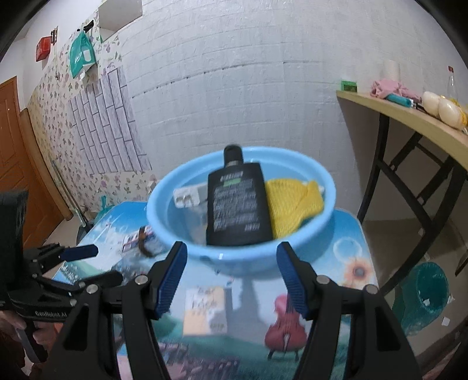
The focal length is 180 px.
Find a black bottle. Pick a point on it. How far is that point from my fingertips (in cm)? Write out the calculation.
Where the fingertips would meet: at (233, 246), depth ≈ 12.9 cm
Black bottle: at (237, 203), depth ≈ 17.1 cm
Ahead = object depth - fingertip depth = 17.1 - 12.9 = 4.2 cm
Right of the fingertips ≈ 0.5 cm
Down from the fingertips ≈ -3.0 cm
Straight-line distance = sqrt(ahead^2 + right^2 + down^2) = sqrt(4.2^2 + 0.5^2 + (-3.0)^2) = 5.2 cm
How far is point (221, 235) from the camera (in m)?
0.164
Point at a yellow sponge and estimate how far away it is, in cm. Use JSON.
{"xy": [293, 201], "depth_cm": 17.2}
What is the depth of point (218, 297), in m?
0.177
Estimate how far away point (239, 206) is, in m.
0.169
